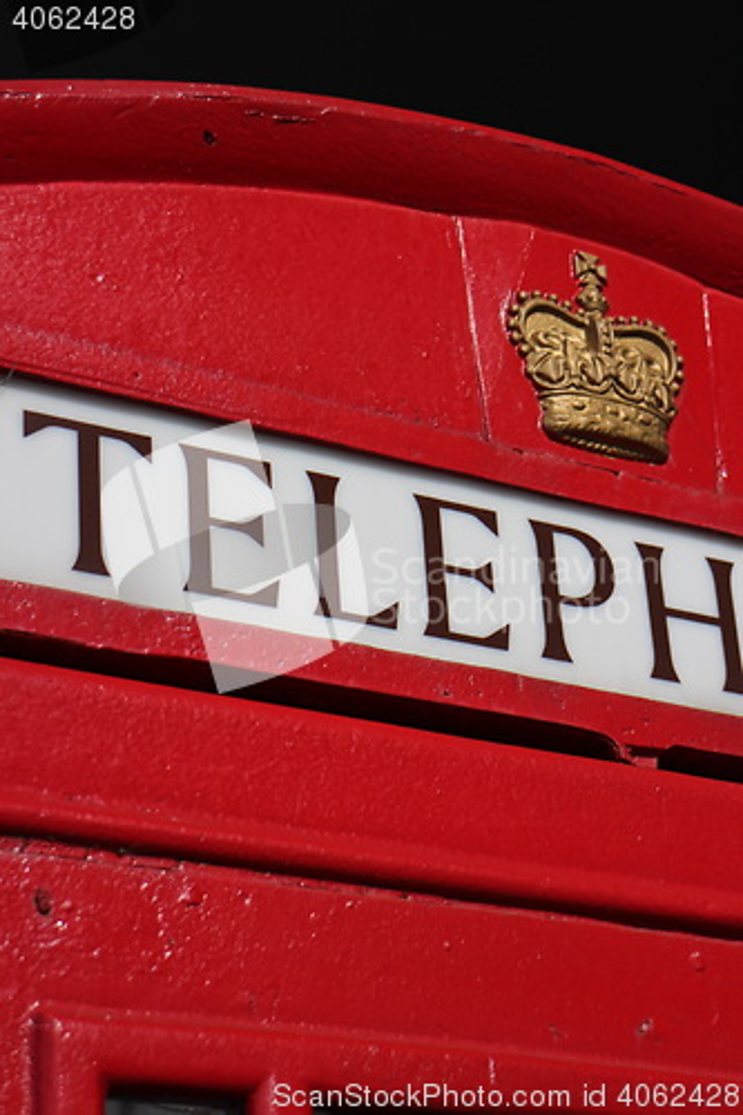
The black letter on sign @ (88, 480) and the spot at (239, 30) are 0.60 metres apart.
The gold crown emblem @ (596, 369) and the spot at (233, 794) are 0.33 metres apart.
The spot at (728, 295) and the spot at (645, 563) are 0.20 metres apart.
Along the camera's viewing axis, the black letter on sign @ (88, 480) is 1.32 metres out.
